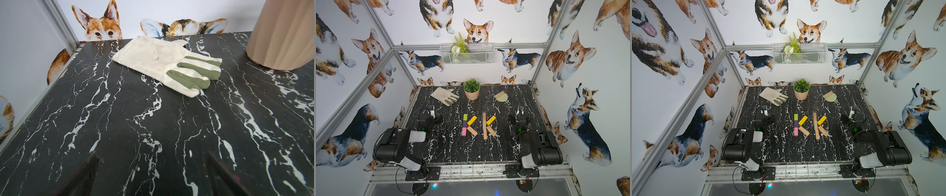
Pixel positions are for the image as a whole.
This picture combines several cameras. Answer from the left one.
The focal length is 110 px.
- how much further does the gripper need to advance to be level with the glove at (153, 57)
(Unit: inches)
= 9.5
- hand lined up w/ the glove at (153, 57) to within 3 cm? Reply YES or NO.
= NO
